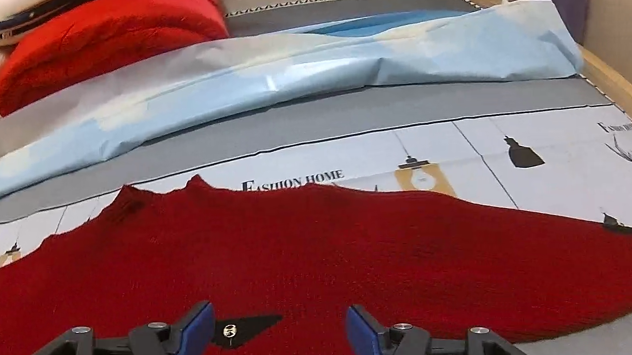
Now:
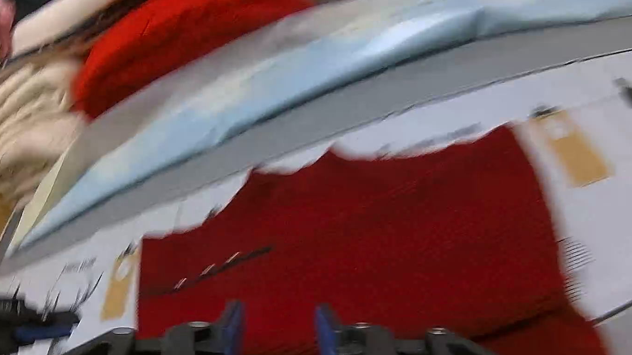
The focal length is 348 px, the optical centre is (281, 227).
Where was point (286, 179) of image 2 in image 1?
[154, 200]
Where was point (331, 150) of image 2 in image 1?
[193, 181]
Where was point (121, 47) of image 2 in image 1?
[41, 49]
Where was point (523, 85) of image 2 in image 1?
[401, 136]
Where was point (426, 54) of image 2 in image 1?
[315, 97]
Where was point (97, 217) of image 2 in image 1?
out of view
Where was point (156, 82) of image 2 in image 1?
[66, 88]
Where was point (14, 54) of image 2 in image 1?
out of view
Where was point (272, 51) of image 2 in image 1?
[175, 75]
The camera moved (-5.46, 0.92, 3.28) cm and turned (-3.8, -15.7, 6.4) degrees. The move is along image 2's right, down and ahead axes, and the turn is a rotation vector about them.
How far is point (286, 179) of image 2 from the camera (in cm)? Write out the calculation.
Same point in image 1: (154, 200)
Lens distortion: too large to triangulate
Depth by eye: about 41.7 cm
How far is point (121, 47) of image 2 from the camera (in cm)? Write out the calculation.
Same point in image 1: (41, 49)
Lens distortion: too large to triangulate
Depth by eye: about 58.6 cm
